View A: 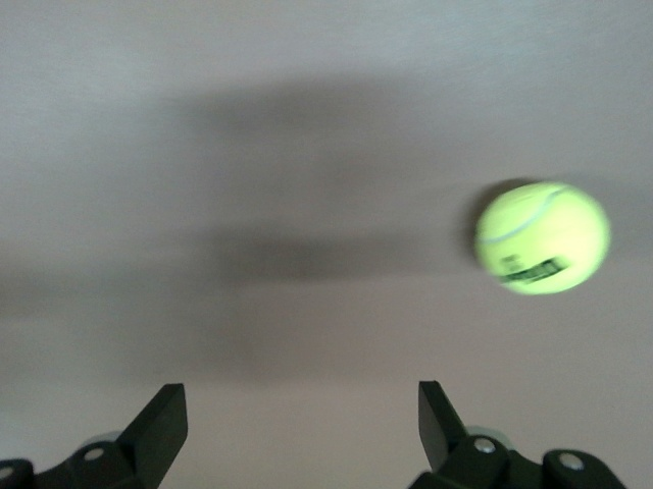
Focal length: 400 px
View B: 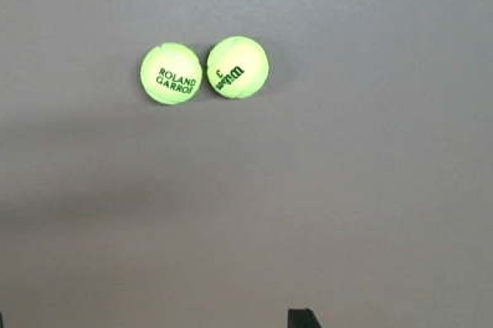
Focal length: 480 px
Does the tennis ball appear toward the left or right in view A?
right
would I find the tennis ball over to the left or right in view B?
left
